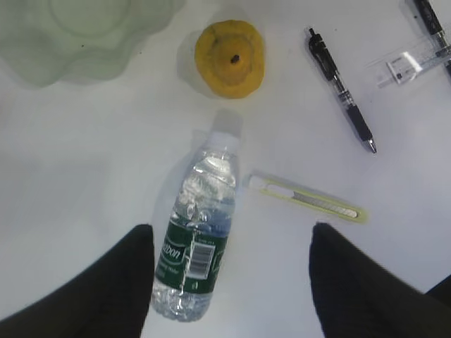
**Question:** how much left or right till im lined up with the bottle
**Answer:** Left: 3.0 cm.

**Question:** How far forward, along the gripper's axis, is the bottle from the tips of the jaws?
**Answer:** 17.0 cm.

